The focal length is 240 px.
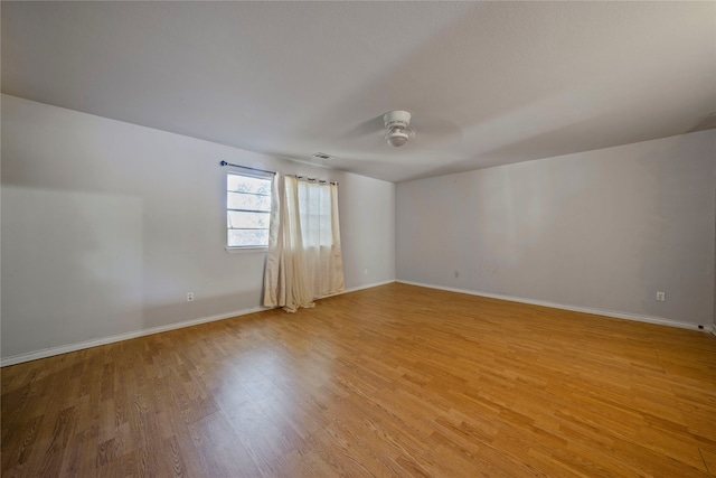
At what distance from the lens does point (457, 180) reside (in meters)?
4.86

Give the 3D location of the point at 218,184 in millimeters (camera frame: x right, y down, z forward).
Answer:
(-1871, -736, 3281)

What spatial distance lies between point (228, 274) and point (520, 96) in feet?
12.6

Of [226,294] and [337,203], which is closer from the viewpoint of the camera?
[226,294]

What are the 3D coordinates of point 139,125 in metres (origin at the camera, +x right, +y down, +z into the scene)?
(-2.43, -1.25, 2.71)

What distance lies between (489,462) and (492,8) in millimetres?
2320

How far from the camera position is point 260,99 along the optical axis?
6.98 ft

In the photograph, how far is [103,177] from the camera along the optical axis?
8.31 ft

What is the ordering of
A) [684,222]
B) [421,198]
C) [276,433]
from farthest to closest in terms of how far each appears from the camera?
[421,198] → [684,222] → [276,433]

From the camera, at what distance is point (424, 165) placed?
167 inches

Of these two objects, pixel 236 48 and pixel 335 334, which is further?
pixel 335 334

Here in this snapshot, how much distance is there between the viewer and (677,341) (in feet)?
8.43

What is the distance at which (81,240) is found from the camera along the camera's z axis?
2434 mm

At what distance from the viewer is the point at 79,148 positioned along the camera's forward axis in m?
2.43

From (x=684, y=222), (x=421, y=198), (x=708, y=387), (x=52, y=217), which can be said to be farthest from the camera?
(x=421, y=198)

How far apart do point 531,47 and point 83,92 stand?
346cm

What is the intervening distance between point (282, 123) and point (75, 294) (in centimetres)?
268

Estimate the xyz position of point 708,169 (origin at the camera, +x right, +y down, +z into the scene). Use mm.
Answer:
(4049, -801, 2820)

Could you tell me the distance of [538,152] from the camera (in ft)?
11.8

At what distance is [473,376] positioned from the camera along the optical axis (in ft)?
6.50

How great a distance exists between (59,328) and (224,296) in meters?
1.44

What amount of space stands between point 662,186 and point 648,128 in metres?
0.88
